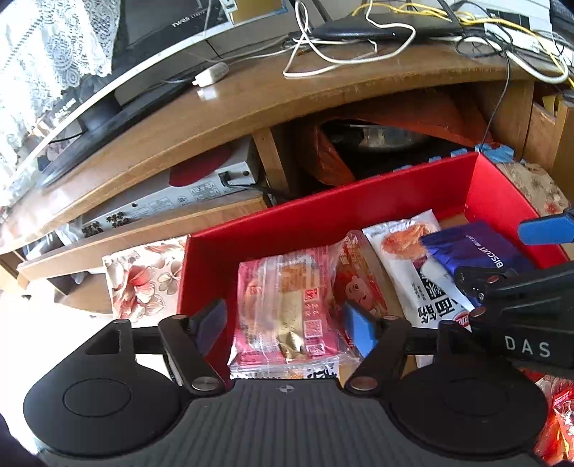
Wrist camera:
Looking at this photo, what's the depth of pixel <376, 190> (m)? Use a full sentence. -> The distance from the camera to pixel <376, 190> is 0.208 m.
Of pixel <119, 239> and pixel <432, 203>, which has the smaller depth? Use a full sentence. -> In this photo, of pixel <119, 239> and pixel <432, 203>, the one closer to the camera is pixel <432, 203>.
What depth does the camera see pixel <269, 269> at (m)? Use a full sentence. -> From the lens, pixel <269, 269> is about 0.160 m away.
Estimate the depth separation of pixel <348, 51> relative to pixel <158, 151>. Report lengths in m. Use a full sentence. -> Depth-wise, pixel <348, 51> exceeds pixel <158, 151> by 0.051 m.
